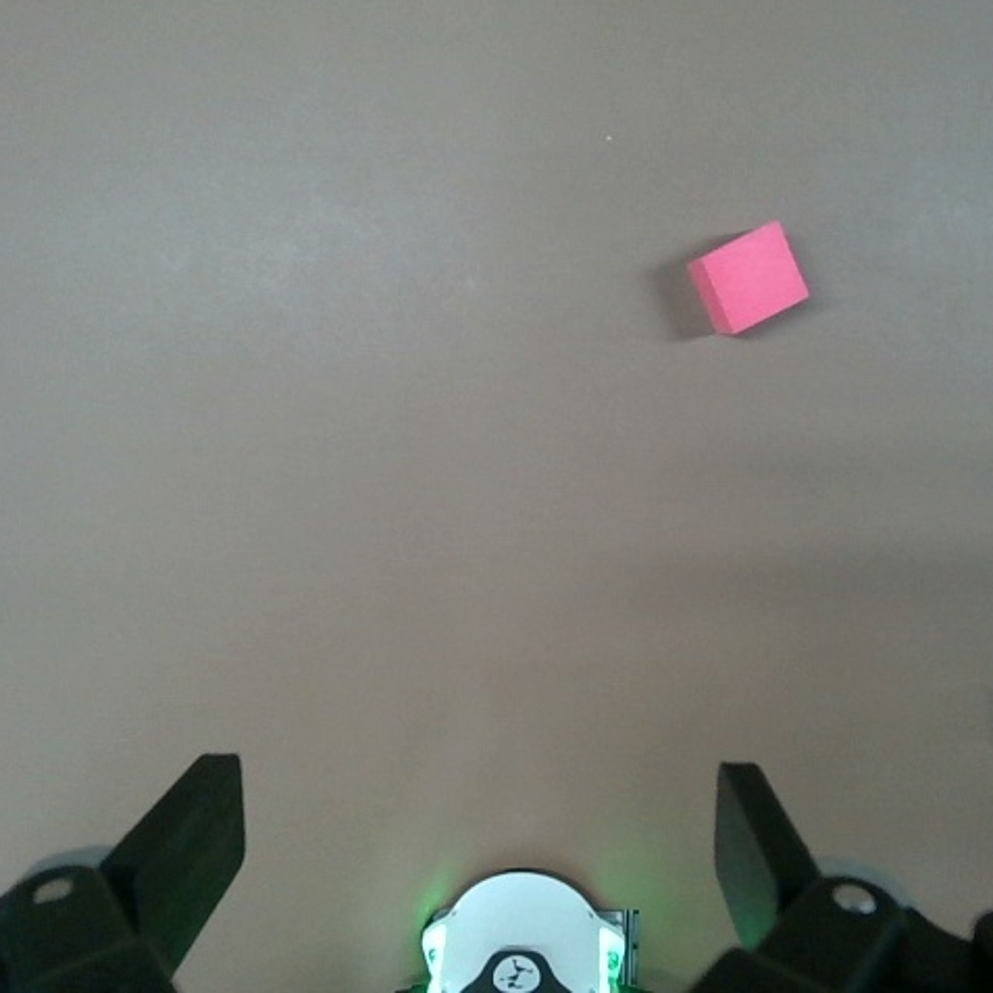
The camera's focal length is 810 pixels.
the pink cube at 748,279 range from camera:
57.3 centimetres.
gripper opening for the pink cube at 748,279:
6.9 centimetres.
